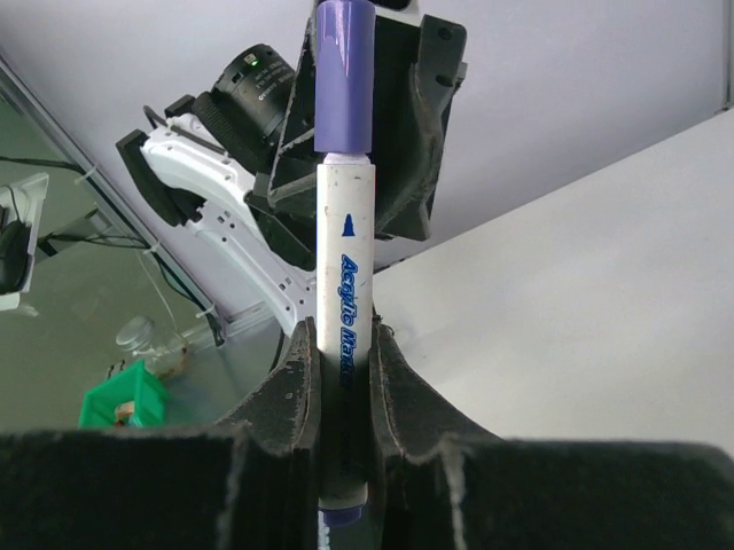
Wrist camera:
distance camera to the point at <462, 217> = 0.936 meters
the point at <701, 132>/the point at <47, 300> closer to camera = the point at <701, 132>
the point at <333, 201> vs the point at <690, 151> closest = the point at <333, 201>
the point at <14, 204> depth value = 0.698 meters
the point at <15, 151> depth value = 0.723 meters
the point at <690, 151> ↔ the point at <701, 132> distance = 0.054 meters
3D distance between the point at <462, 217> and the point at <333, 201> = 0.859 meters
